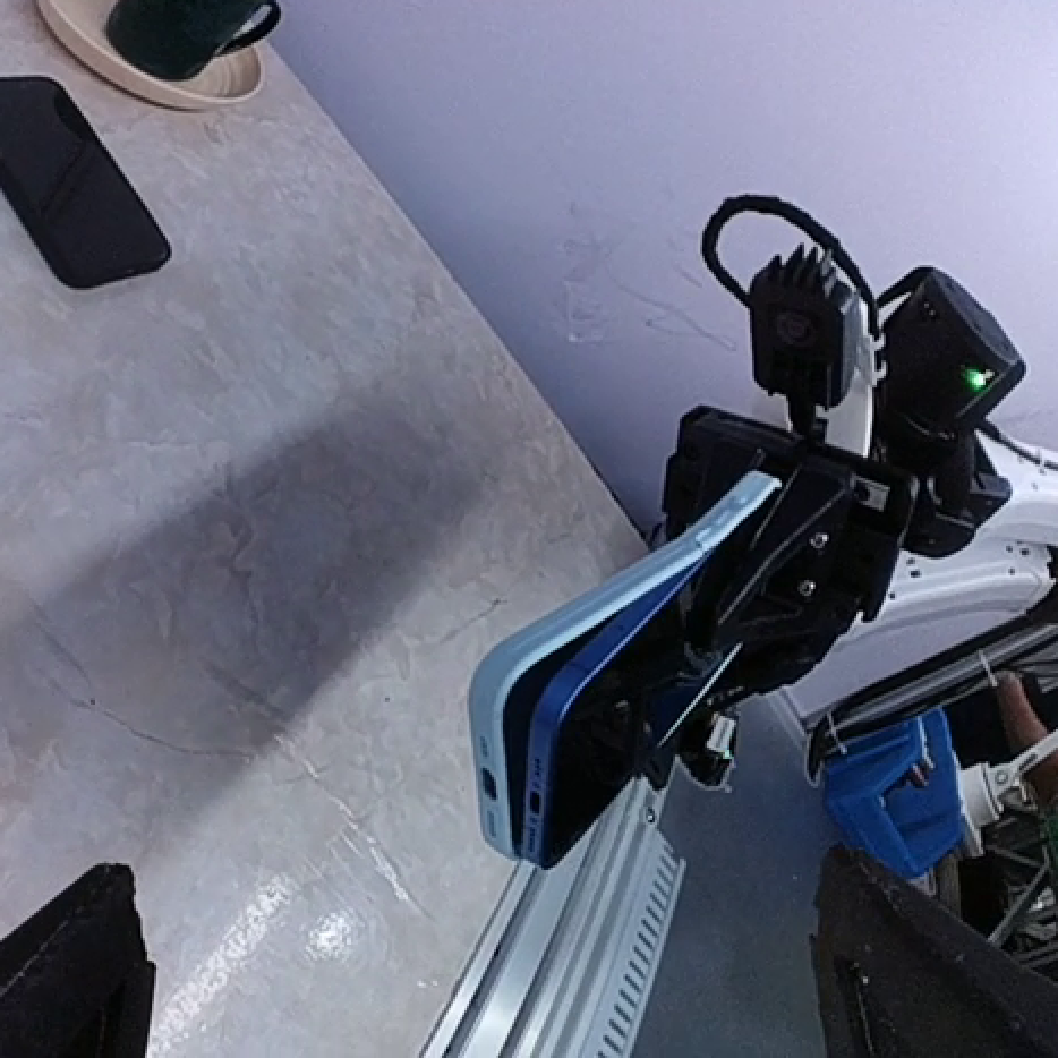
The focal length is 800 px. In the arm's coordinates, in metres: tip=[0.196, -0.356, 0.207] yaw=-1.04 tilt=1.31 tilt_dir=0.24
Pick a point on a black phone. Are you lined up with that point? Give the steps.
Black phone: pixel (55, 173)
Spot straight below the gripper: (28, 977)
Error right in the image ≈ -0.120 m (measured in the arm's xy plane; from this camera angle, the point appears right of the landing spot)
Error up in the image ≈ 0.346 m
Image right, in the arm's axes = (cos(yaw), sin(yaw)) = (cos(-1.04), sin(-1.04)) = (0.506, -0.862)
Image up, in the arm's axes = (-sin(yaw), cos(yaw)) = (0.862, 0.506)
Move = error right × image right + error up × image up = -0.120 × (0.506, -0.862) + 0.346 × (0.862, 0.506) = (0.238, 0.279) m
Target = tip + move = (0.196, -0.356) + (0.238, 0.279) = (0.434, -0.077) m
Length of the move = √(0.238² + 0.279²) = 0.367 m
Lined up (within 0.02 m)? 0.367 ≥ 0.02, so no
